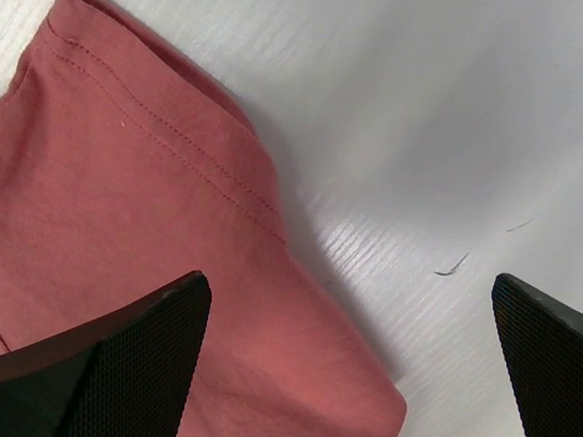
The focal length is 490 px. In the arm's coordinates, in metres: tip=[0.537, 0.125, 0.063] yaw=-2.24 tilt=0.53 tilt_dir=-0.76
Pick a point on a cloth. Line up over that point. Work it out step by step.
Cloth: pixel (116, 176)
Spot straight below the gripper: (344, 229)
Offset right in the picture ≈ -0.081 m
Offset up in the picture ≈ 0.024 m
Picture right, in the arm's axes = (cos(yaw), sin(yaw)) = (cos(-2.24), sin(-2.24)) = (-0.620, -0.784)
Picture up, in the arm's axes = (-sin(yaw), cos(yaw)) = (0.784, -0.620)
Move = offset right · picture right + offset up · picture up = -0.081 · (-0.620, -0.784) + 0.024 · (0.784, -0.620) = (0.069, 0.049) m
New position = tip + move = (0.537, 0.125) + (0.069, 0.049) = (0.606, 0.174) m
Length of the move = √(0.069² + 0.049²) = 0.085 m
Lined up to begin with (within 0.02 m)? 0.085 ≥ 0.02, so no
